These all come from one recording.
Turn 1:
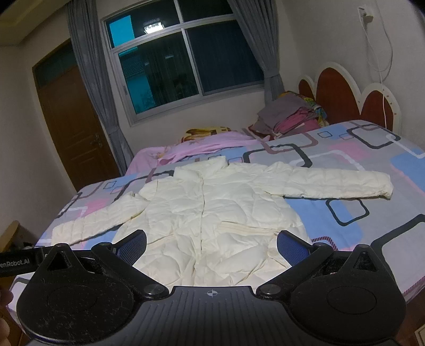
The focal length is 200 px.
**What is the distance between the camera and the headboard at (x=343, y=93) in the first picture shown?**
About 123 cm.

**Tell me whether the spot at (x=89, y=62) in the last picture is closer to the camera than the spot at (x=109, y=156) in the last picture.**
Yes.

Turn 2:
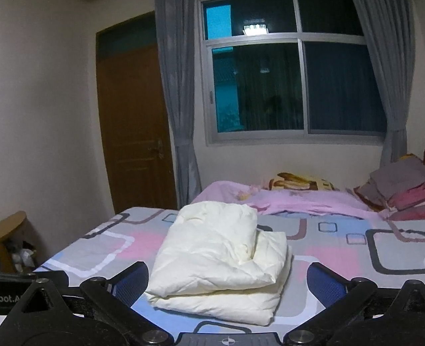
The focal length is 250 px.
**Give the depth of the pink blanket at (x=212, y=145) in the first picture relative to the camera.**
About 111 cm.

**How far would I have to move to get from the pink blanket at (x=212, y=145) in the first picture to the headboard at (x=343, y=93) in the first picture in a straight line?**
About 119 cm.

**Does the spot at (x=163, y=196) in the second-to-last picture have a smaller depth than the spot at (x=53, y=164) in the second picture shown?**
Yes.

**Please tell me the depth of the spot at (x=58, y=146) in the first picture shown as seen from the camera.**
About 208 cm.

